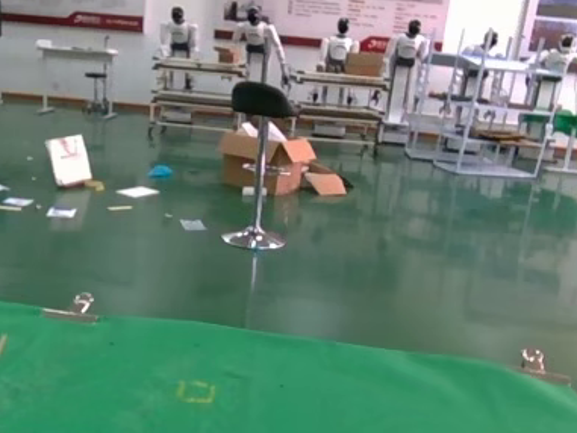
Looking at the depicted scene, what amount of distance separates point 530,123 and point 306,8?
89.23 inches

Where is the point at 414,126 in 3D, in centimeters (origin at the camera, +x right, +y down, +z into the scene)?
(115.3, -83.1, 563.9)

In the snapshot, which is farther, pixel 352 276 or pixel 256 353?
pixel 352 276

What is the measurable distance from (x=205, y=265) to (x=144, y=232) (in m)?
0.557

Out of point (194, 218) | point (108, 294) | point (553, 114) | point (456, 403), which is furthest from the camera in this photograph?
point (553, 114)

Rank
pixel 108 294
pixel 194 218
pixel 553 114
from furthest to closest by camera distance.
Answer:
pixel 553 114 > pixel 194 218 > pixel 108 294

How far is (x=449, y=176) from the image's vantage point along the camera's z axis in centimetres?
514.1

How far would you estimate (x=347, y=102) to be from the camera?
18.499 ft

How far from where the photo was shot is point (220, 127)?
5.775m

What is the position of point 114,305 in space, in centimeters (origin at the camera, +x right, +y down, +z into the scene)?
(-74.1, 37.7, 246.4)

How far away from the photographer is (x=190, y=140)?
554.2cm

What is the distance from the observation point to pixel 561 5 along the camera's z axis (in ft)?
17.708

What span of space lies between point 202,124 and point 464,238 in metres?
3.057

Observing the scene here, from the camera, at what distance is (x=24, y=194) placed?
368.4 centimetres

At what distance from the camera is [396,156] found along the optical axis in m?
5.613

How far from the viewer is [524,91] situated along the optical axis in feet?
17.668

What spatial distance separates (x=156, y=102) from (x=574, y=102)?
378.5 cm

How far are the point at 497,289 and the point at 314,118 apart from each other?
3006 mm

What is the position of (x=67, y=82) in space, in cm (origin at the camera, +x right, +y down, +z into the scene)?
(-227.9, -138.0, 598.9)

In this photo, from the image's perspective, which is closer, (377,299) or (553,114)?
(377,299)

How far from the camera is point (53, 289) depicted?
8.239 ft

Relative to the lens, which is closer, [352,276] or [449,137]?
[352,276]

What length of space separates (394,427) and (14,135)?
513.3 centimetres
